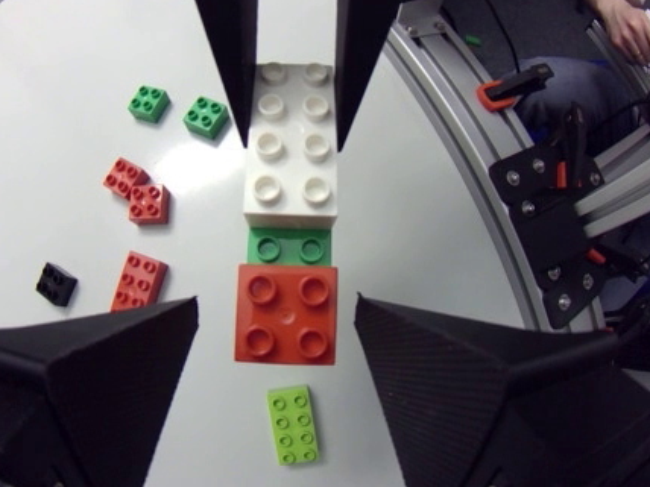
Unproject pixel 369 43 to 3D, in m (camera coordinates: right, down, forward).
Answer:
(0.017, -0.064, 0.098)

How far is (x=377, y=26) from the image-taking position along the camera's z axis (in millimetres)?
94

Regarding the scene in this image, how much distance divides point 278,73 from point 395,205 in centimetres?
20.3

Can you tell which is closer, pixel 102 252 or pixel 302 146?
pixel 302 146

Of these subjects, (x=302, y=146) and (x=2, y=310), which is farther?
(x=2, y=310)

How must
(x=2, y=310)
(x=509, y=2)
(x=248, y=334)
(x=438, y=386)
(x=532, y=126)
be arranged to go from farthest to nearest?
(x=509, y=2) > (x=532, y=126) > (x=2, y=310) > (x=248, y=334) > (x=438, y=386)

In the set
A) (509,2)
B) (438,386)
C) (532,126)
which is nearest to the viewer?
(438,386)

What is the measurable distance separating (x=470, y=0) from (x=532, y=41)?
14.93 inches

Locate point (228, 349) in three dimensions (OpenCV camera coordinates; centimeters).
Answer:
(-7.6, 8.8, 26.4)

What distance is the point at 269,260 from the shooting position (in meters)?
0.120

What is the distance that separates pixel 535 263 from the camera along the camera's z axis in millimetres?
251

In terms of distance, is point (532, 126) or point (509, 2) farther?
point (509, 2)

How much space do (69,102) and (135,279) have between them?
0.251 metres

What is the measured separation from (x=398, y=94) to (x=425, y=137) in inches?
2.16

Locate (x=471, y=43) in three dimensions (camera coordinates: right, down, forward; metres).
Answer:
(0.653, -0.812, 1.184)

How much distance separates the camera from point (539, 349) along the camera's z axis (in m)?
0.055

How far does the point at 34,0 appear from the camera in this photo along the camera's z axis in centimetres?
34.6

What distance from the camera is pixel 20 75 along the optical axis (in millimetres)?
306

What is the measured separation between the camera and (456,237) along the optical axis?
301 millimetres

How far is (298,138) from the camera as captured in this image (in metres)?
0.115

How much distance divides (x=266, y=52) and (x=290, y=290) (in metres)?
0.321

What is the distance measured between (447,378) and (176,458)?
27.5 cm

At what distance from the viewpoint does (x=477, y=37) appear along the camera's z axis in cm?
124.9
